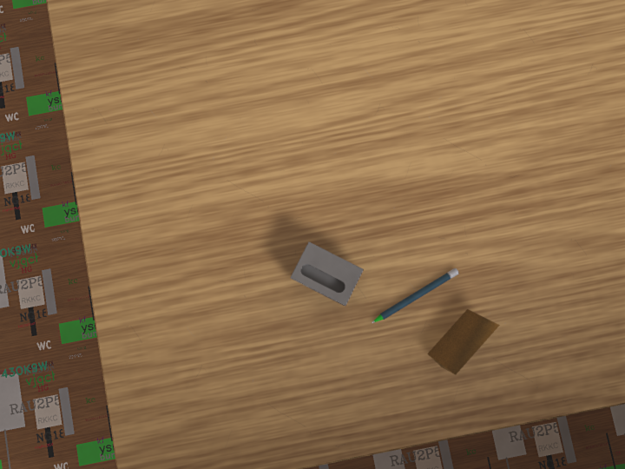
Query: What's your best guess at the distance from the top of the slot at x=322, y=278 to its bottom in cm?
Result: 1.5
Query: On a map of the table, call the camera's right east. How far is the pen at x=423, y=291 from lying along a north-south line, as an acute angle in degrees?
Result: 60
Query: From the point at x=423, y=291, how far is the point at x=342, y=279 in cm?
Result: 10.3
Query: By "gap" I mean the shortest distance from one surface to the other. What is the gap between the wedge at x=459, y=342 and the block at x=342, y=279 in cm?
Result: 10.7
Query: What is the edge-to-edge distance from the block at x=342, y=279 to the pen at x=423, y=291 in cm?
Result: 3.6
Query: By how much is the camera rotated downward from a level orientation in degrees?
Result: 84
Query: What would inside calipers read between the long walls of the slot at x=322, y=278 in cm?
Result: 1.3
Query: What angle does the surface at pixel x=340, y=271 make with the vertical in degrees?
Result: 90
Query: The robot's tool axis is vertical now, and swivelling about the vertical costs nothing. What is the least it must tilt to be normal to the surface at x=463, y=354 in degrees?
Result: 70
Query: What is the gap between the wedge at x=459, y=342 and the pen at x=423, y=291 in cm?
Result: 3.8
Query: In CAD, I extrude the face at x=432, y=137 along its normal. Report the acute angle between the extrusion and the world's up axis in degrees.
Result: 0
